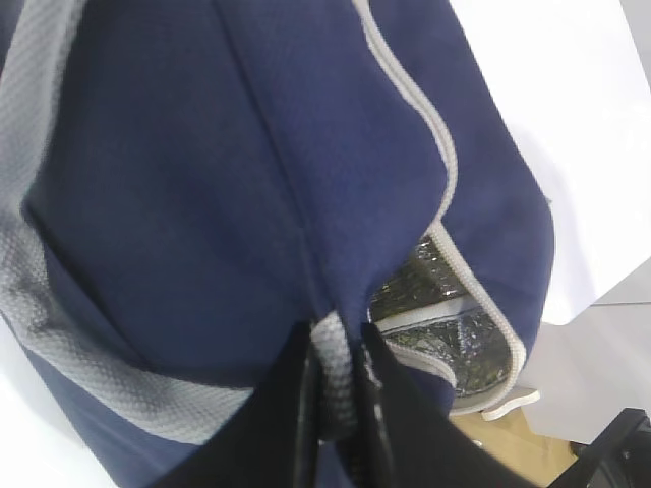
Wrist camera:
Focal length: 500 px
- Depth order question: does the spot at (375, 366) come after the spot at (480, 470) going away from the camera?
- yes
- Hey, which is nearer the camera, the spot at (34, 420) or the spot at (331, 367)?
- The spot at (331, 367) is closest.
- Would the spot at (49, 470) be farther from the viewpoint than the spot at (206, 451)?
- yes
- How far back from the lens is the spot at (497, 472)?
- Depth: 6.4 centimeters.
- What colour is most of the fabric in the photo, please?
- Dark navy blue
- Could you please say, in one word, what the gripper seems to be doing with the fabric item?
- Grasping
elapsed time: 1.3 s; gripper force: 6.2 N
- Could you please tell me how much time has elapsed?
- The elapsed time is 1.3 s.
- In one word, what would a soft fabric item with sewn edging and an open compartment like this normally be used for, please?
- Carrying
